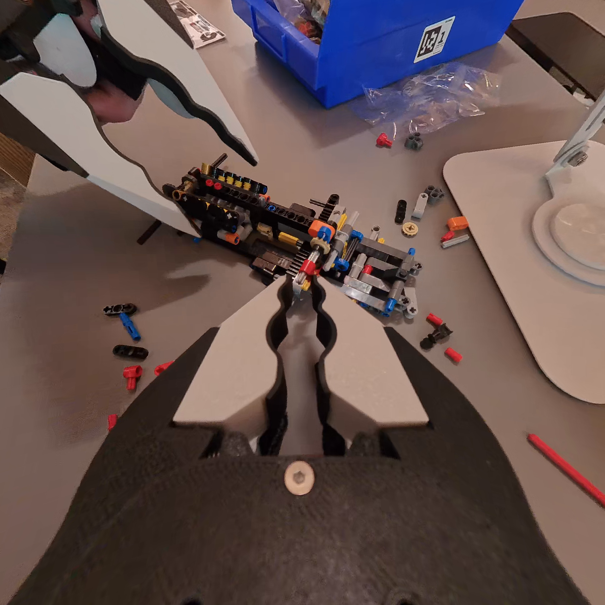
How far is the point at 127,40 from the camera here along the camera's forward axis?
0.126 m

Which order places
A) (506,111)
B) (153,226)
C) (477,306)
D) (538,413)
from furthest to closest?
(506,111), (153,226), (477,306), (538,413)

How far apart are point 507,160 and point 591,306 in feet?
0.492

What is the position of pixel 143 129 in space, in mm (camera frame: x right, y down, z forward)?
(-174, -189, 277)

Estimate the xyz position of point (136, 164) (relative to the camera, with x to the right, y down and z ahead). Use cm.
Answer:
(-9.3, -7.8, 14.2)

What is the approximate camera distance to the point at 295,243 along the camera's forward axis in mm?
190

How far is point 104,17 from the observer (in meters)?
0.120

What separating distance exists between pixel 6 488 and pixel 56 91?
0.218 metres

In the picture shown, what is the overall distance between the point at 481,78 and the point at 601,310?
27.9 centimetres

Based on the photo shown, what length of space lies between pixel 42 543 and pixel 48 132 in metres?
0.214

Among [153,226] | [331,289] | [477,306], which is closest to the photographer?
[331,289]

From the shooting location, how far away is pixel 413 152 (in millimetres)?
254

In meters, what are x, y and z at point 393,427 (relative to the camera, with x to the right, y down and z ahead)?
(0.022, 0.031, 0.063)

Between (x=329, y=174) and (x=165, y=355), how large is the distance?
0.213 m

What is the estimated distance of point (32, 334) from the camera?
0.612 feet

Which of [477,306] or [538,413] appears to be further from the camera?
[477,306]

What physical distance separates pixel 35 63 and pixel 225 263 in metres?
0.135

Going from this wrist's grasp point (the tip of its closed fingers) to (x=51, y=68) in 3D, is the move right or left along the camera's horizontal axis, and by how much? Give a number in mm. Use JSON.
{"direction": "left", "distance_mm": 130}

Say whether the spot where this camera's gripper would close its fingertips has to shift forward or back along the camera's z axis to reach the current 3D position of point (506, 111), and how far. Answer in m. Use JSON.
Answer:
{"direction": "forward", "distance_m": 0.122}

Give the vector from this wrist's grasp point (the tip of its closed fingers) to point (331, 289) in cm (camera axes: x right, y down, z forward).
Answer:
(1.3, 0.9, -3.6)

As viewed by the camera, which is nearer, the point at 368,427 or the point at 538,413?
the point at 368,427

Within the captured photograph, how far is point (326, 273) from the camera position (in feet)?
0.603

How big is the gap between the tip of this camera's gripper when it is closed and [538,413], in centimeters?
16.9

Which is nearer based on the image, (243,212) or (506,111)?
(243,212)

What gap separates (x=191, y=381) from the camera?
7.3cm

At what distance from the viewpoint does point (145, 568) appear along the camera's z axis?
0.039 m

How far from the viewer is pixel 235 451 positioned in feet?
0.185
